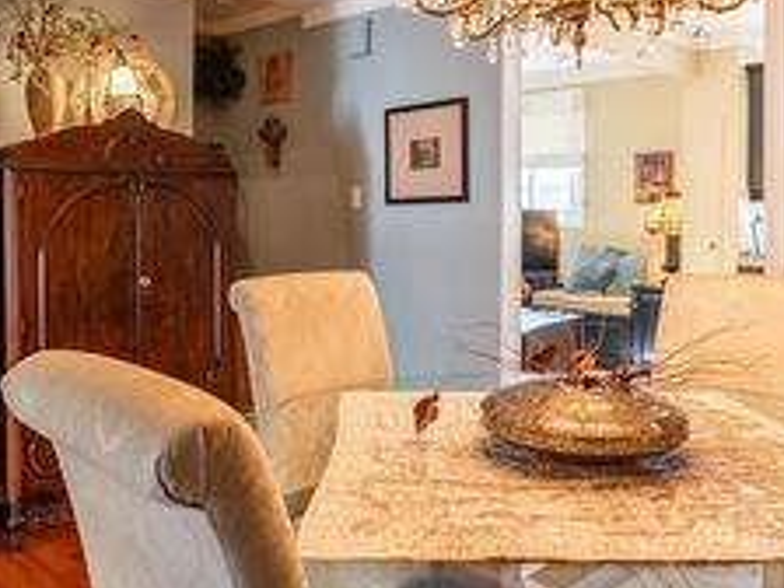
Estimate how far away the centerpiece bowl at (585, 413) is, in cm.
143.0
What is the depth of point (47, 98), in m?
3.264
